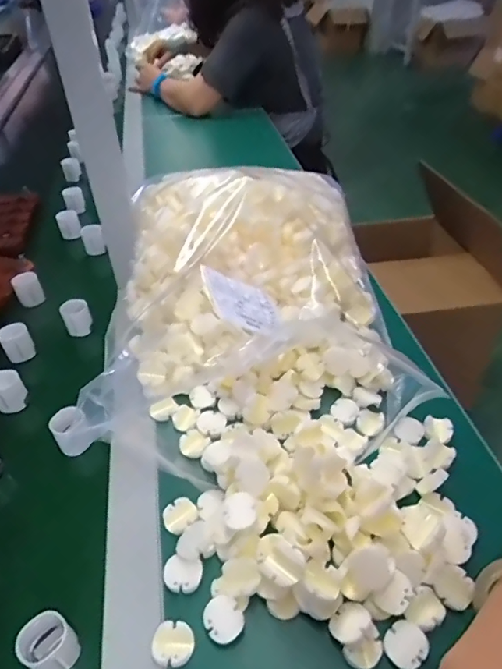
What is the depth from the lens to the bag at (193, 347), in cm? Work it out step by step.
Opposite edges: (77, 396), (446, 396)
Actual size across the view ≈ 39.8 cm
Size in pixels = 446 - 77 = 369 px
Focal length ≈ 480 px
Distance = focal length × actual size / size in pixels = 480 × 39.8 / 369 = 51.8 cm
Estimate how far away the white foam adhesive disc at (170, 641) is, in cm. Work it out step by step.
Opposite edges: (171, 620), (171, 668)
Actual size across the view ≈ 3.3 cm
Size in pixels = 668 - 620 = 48 px
Distance = focal length × actual size / size in pixels = 480 × 3.3 / 48 = 33.0 cm
